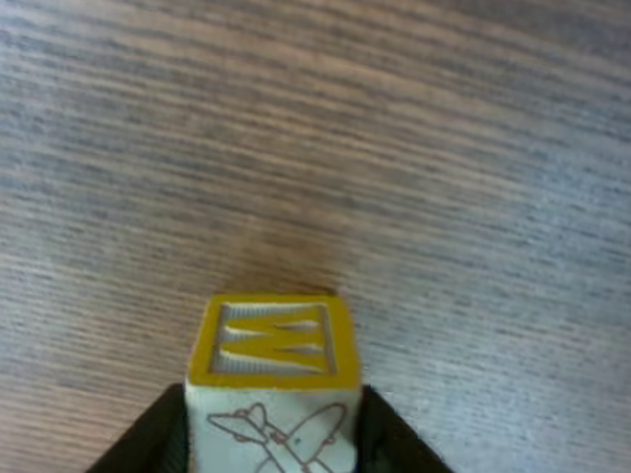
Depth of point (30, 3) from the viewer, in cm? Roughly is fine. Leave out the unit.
8

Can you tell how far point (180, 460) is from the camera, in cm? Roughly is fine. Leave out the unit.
8

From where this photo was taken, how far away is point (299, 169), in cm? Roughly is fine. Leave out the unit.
9

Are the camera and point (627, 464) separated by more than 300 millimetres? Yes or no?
no

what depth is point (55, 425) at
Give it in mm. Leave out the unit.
116

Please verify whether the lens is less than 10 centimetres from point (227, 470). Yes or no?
yes

